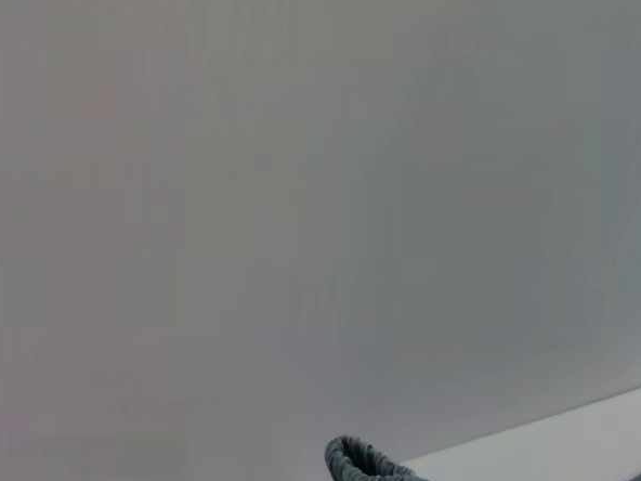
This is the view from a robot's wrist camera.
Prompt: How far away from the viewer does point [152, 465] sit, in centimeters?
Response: Close to 36.4 cm.

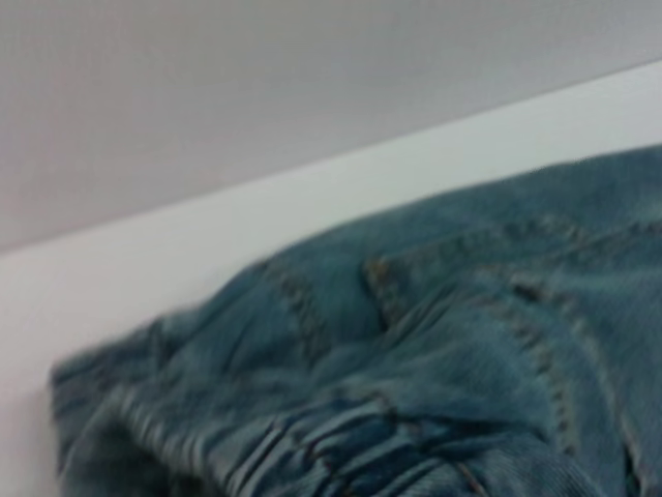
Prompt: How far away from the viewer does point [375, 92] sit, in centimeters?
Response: Close to 33.7 cm.

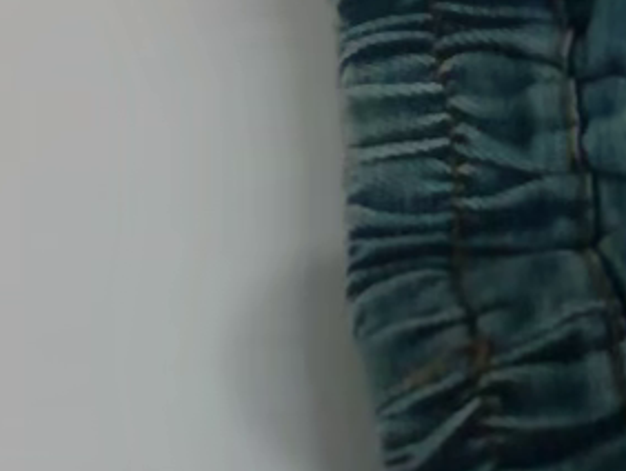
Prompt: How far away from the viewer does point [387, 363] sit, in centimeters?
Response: Close to 22.6 cm.

